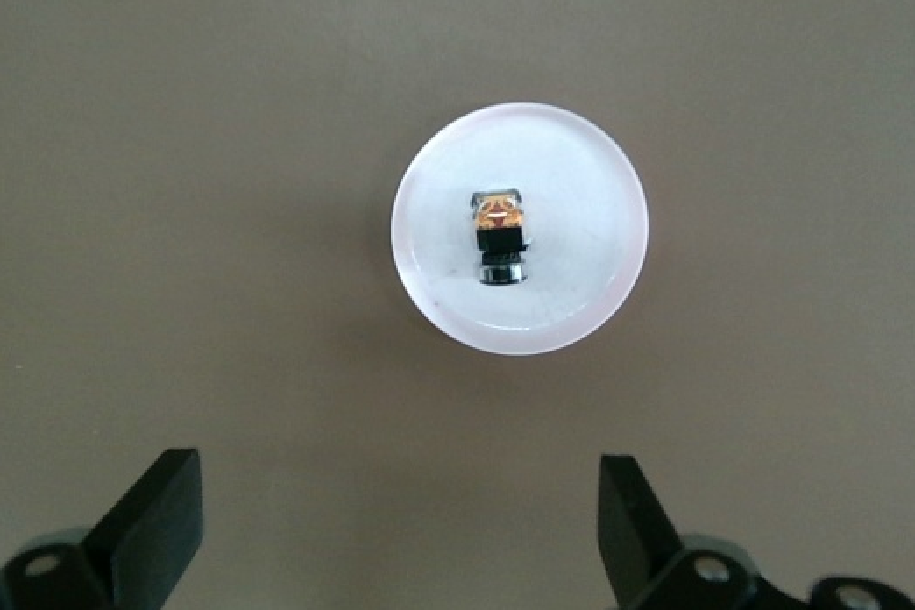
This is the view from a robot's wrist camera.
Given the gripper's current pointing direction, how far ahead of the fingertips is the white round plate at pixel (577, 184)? Roughly 343 millimetres ahead of the tips.
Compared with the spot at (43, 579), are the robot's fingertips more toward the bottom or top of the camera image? The robot's fingertips are closer to the top edge than the spot at (43, 579).
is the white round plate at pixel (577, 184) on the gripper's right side yes
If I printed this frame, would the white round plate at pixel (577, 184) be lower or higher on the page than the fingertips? In the frame, the white round plate at pixel (577, 184) appears higher than the fingertips.
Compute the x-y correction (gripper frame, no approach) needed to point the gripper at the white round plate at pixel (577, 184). Move the gripper 107 millimetres to the right and 49 millimetres up.
